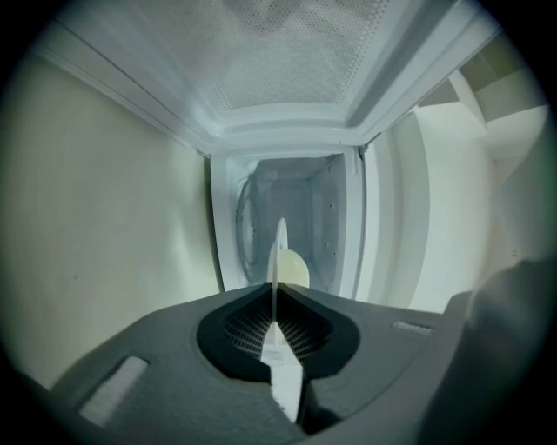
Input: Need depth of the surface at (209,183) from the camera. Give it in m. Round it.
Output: 0.21
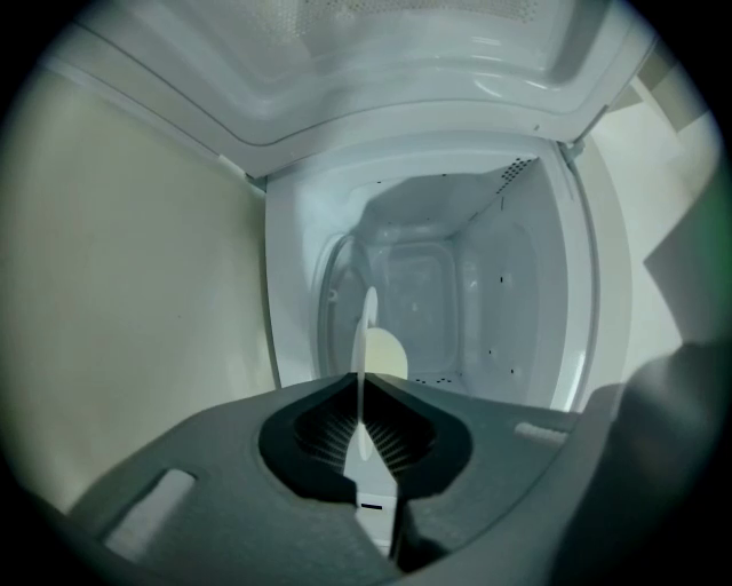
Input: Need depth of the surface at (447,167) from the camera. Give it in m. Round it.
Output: 0.10
